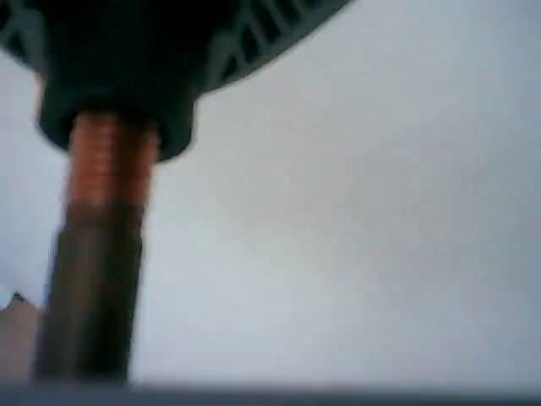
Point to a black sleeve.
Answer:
[109, 76]

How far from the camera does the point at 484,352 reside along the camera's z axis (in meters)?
0.269

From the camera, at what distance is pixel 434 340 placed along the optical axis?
0.272 metres
